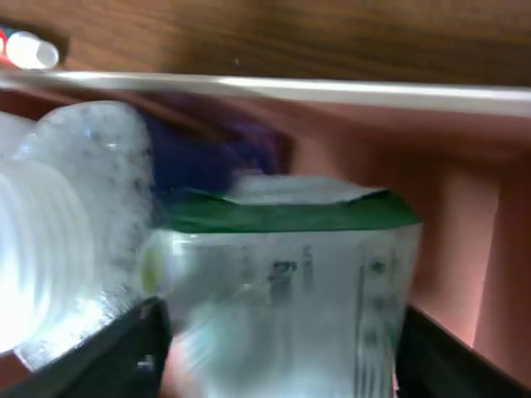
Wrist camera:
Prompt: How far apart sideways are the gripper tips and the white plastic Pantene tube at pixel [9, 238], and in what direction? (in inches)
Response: About 2.1 in to the left, I think.

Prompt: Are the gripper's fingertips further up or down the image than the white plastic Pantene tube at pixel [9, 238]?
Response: The gripper's fingertips are further down in the image.

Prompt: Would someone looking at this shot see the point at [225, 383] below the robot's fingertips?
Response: Yes.

